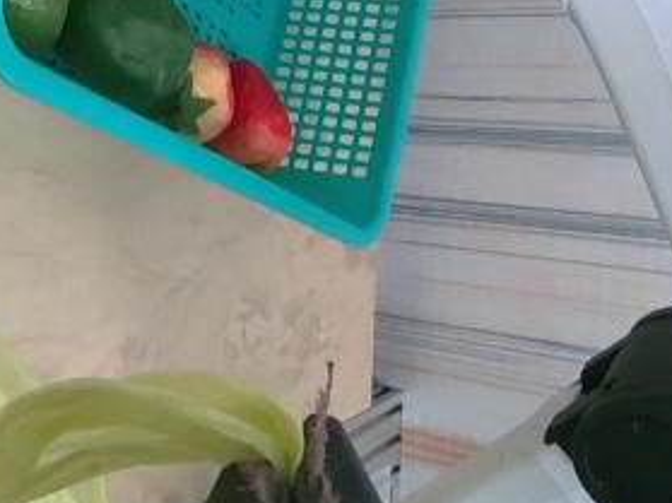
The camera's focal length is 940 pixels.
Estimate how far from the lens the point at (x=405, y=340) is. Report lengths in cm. 92.1 cm.
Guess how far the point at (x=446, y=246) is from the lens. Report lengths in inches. 34.9 in.
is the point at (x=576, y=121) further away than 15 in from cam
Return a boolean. True
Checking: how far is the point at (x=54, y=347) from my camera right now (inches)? 20.6 in.
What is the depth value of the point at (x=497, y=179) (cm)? 85.2 cm.
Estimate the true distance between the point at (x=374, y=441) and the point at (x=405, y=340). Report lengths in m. 0.099 m.
